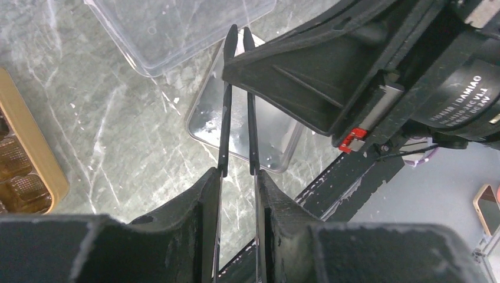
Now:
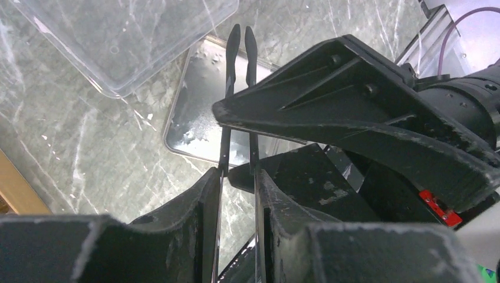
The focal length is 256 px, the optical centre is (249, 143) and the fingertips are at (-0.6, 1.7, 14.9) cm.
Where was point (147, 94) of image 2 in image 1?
[176, 78]
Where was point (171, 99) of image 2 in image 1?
[199, 86]
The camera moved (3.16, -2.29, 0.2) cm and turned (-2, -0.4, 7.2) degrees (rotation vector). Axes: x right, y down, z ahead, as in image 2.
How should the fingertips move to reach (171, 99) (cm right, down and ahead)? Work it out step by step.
In image 1: (199, 86)
Lens distortion: small
Without the rotation = (199, 86) rotated by (2, 0.4, -7.2) degrees = (193, 83)
Parallax in x = 193 - 171 = 22 px
Pixels from centre = 193 - 249 = -56 px
Depth = (focal length * move right - pixels from centre * move ahead) / parallax = (256 * 3.16 - (-56) * 0.2) / 22 = (808.96 - (-11.2)) / 22 = 820.16 / 22 = 37.3 cm
Right of the camera = (x - centre x) * depth / focal length = (171 - 249) * 37.3 / 256 = -11.4 cm
Down from the camera = (y - centre y) * depth / focal length = (99 - 143) * 37.3 / 256 = -6.4 cm
From the fingertips = (right, down, depth) - fingertips = (-11.4, -6.4, 37.3) - (-0.6, 1.7, 14.9) = (-10.8, -8.1, 22.4) cm
Between the fingers? no
